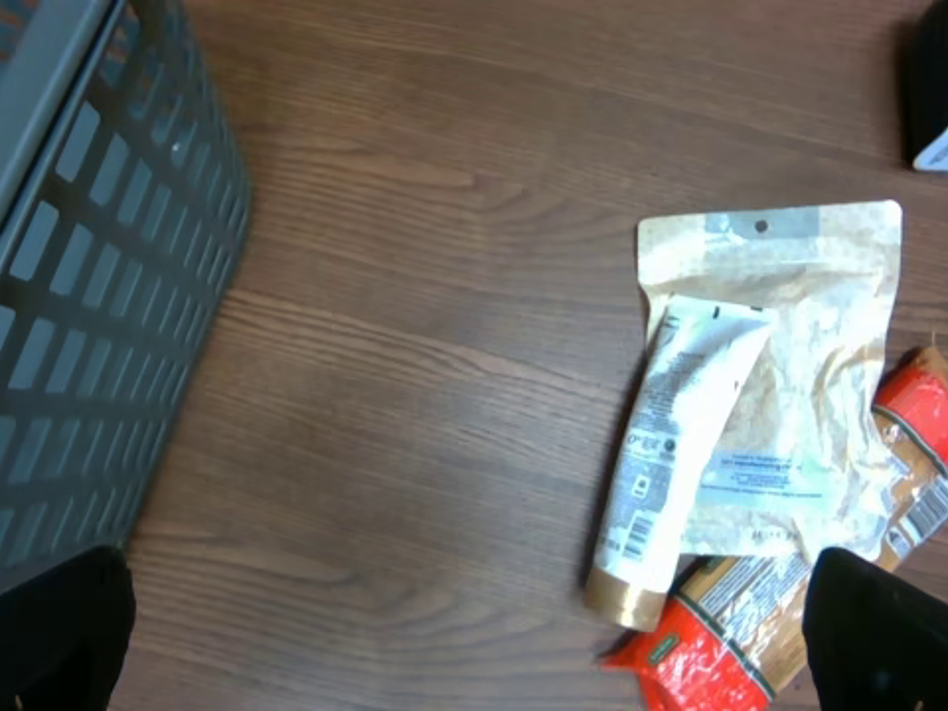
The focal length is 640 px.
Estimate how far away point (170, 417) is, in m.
0.404
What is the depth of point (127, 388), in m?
0.319
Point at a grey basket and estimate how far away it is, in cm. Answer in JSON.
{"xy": [38, 174], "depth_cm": 18.5}
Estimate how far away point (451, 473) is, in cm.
43.3
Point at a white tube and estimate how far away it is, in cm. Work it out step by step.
Pixel: (710, 338)
Edges: (602, 615), (724, 302)
Apparent span = √((724 − 602)² + (615 − 302)²) = 336 px
Physical span ≈ 21.3 cm
Depth = focal length × physical span ÷ apparent span = 640 × 21.3 ÷ 336 = 40.6 cm
